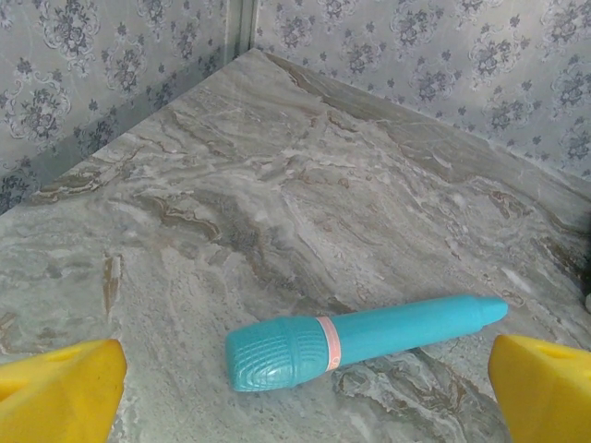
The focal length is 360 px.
Q1. How much farther from the camera is the spot at 229,31 than the spot at 149,151?
A1. 7.9 inches

Q2. Which is closest to the camera between the teal stick @ 361,337 and the spot at 519,401?
A2. the spot at 519,401

Q3. Compute the depth of the spot at 159,221 in camera coordinates.
A3. 12.7 inches

Q4. I'm checking: the spot at 229,426 further than 5.2 inches from the camera? (yes/no)
A4. yes

